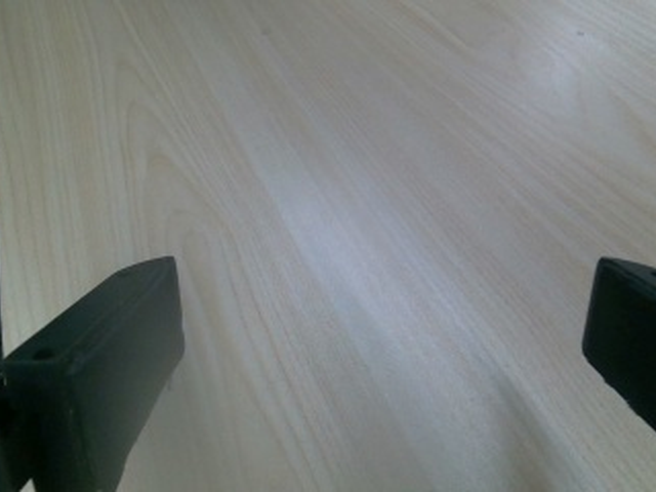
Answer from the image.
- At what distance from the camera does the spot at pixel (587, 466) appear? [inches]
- Around 4.5 in
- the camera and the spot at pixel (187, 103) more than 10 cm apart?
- Yes
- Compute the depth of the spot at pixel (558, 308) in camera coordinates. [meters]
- Around 0.138 m
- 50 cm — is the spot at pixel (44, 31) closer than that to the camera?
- Yes
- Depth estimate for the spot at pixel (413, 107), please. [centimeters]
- Around 19.7 cm
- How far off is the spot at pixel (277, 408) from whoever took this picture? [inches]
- Around 5.2 in
